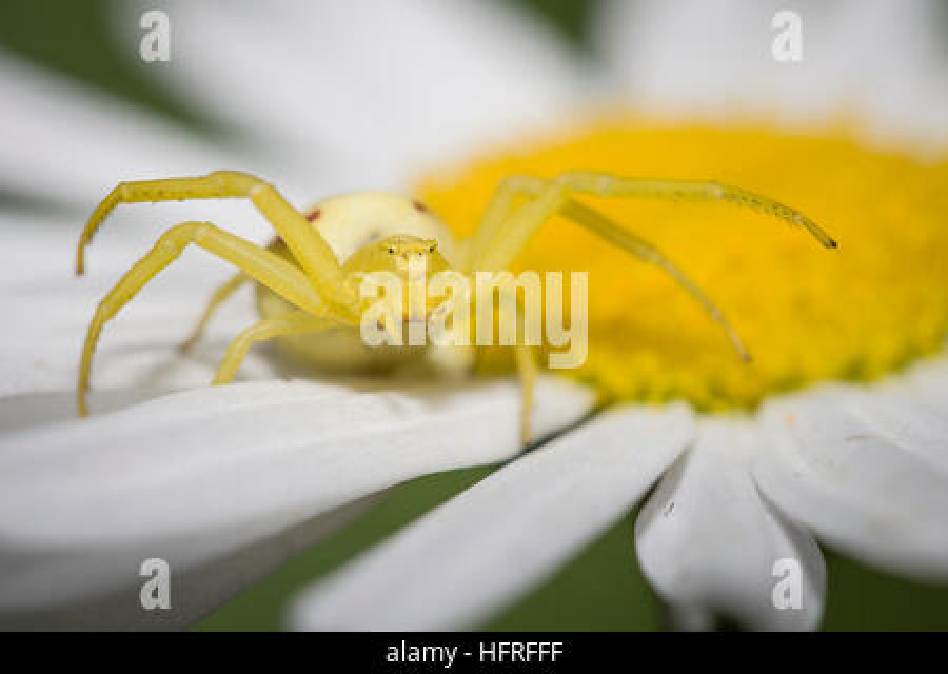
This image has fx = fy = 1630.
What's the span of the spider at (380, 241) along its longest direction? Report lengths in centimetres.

about 2.1 centimetres

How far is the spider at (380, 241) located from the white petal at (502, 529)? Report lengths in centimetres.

about 1.1 centimetres

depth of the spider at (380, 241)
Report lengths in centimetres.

about 4.5 centimetres

